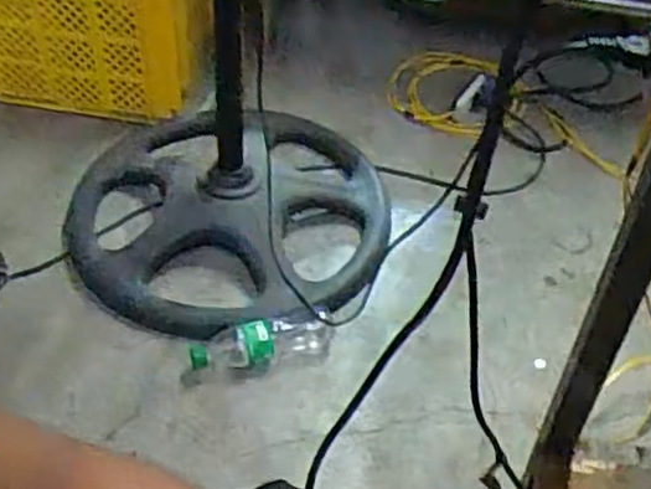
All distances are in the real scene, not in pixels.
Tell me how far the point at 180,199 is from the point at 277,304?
0.22 m

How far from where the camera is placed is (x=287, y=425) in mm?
1054

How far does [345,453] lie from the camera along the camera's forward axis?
1.00m

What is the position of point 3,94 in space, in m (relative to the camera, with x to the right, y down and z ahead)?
(-0.532, -0.247, 1.409)

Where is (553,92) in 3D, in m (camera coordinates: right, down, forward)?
(0.408, -0.272, 1.506)

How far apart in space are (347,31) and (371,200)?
1.868 feet

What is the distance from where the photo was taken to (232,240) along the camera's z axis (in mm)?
1213

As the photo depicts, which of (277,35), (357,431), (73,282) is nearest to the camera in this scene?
(357,431)

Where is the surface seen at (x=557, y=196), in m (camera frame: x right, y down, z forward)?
(0.383, -0.079, 1.391)

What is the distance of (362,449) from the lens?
1.02 metres

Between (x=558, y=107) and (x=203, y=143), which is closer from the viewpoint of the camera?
(x=203, y=143)

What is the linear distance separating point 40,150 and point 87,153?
8.4 cm

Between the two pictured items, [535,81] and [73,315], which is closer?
[73,315]

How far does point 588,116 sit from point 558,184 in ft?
0.58

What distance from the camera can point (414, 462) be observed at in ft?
3.43

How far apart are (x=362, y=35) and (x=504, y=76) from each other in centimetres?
34.0

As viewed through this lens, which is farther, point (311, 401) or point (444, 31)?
point (444, 31)

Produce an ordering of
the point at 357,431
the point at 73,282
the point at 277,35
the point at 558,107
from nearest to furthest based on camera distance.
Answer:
the point at 357,431 → the point at 73,282 → the point at 558,107 → the point at 277,35

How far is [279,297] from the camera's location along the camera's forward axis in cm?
116.3

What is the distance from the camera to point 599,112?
1.50m

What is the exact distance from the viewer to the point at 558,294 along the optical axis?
1.22 m

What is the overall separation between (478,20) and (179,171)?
639 millimetres

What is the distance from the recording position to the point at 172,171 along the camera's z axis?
125.7 centimetres
